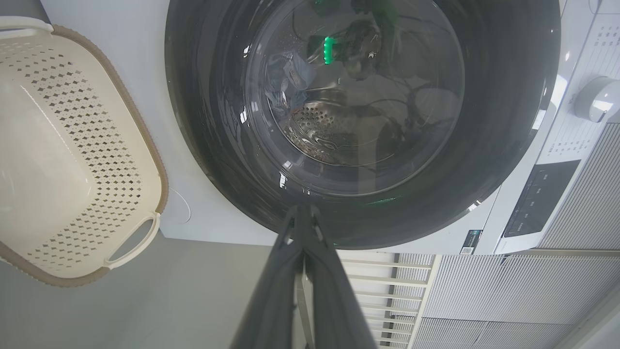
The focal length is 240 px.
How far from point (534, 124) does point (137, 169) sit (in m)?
0.558

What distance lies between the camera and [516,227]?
393 mm

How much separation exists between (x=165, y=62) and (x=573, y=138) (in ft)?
1.847

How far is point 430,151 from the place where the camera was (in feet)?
1.070

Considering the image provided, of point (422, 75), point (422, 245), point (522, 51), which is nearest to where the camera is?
point (522, 51)

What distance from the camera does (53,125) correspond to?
1.125 ft

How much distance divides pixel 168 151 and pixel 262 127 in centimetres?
17.4

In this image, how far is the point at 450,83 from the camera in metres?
0.284

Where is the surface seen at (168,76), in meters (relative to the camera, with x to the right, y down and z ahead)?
(-0.187, -0.123, 0.305)

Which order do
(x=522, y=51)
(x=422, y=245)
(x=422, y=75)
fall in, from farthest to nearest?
1. (x=422, y=245)
2. (x=422, y=75)
3. (x=522, y=51)

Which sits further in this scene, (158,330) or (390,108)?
(158,330)

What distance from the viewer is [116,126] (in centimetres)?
35.2

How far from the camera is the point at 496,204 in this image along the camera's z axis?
369mm

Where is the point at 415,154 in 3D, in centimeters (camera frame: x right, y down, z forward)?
(15.1, -2.1, 33.8)

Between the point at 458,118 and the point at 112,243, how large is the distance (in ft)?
1.702

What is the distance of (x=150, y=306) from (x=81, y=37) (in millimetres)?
527

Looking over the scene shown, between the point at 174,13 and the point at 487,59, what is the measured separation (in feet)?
1.165

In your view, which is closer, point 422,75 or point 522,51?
point 522,51

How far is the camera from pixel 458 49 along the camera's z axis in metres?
0.262

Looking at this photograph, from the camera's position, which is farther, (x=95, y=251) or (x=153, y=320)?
(x=153, y=320)

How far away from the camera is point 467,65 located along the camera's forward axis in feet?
0.858

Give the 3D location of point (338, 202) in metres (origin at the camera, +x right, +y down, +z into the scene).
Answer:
(0.047, 0.055, 0.387)

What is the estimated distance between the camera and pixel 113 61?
33.1 cm
